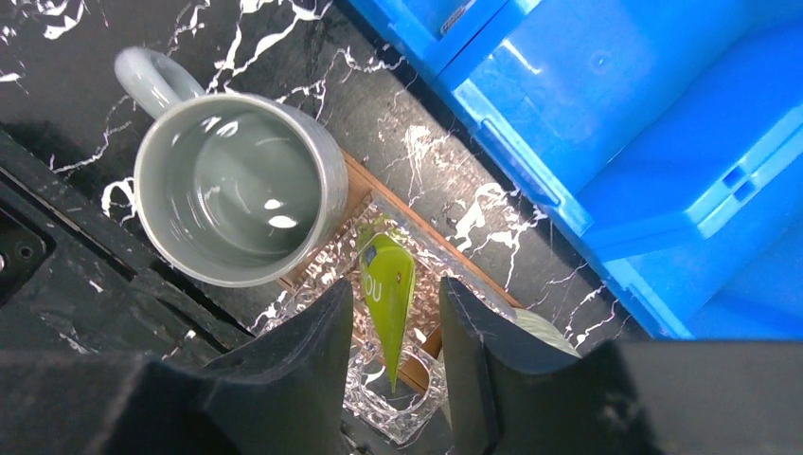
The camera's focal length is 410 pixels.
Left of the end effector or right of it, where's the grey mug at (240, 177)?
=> Left.
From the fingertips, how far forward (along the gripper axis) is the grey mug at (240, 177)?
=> Around 4.6 inches.
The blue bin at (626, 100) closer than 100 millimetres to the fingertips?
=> No.
